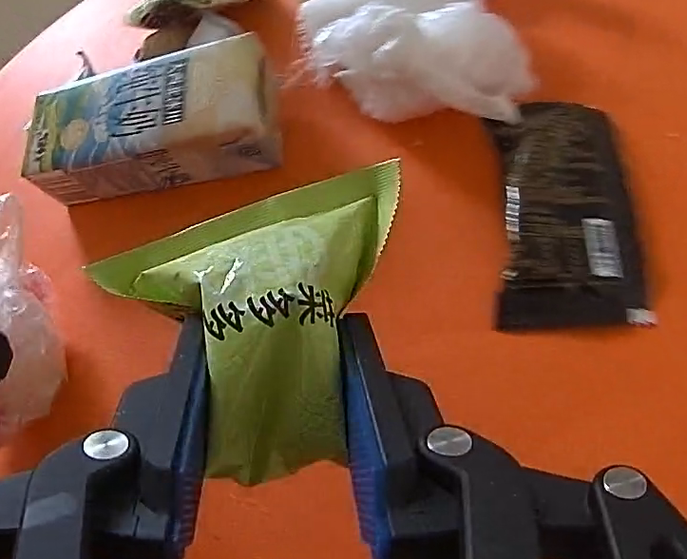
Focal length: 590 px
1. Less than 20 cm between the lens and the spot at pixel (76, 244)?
Nope
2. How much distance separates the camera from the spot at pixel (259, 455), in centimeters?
Approx. 10.5 cm
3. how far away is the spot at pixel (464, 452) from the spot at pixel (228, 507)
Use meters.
Approx. 0.122 m
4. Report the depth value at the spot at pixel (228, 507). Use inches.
Approx. 7.2 in
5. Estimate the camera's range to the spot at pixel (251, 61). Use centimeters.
Approx. 23.1 cm
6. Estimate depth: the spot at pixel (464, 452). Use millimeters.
Approx. 84 mm
